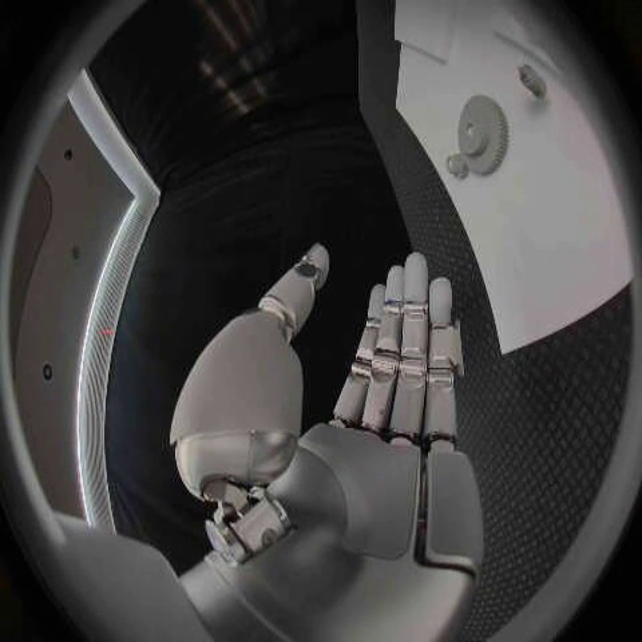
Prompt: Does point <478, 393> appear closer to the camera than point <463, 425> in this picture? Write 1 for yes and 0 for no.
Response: 1

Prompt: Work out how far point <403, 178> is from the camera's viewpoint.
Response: 0.301 meters

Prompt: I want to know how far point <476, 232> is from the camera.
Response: 0.140 meters

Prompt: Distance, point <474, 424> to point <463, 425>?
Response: 0.023 meters

